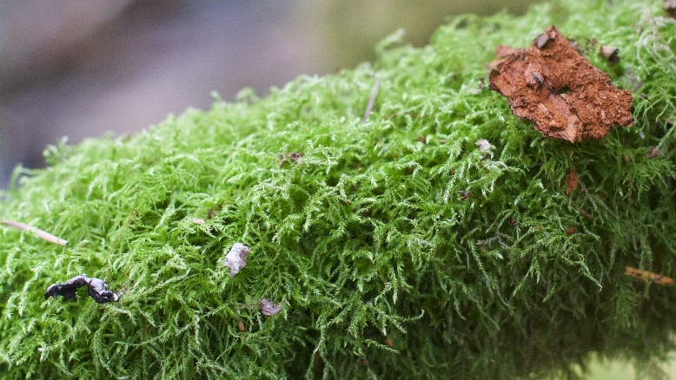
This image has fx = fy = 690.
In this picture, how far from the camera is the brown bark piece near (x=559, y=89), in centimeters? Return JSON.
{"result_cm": 18.3}

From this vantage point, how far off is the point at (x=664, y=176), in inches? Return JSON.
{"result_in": 7.3}

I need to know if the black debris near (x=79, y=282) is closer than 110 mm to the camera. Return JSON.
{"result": false}

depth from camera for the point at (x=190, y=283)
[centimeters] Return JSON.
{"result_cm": 17.1}

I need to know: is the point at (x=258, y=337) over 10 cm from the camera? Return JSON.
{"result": true}

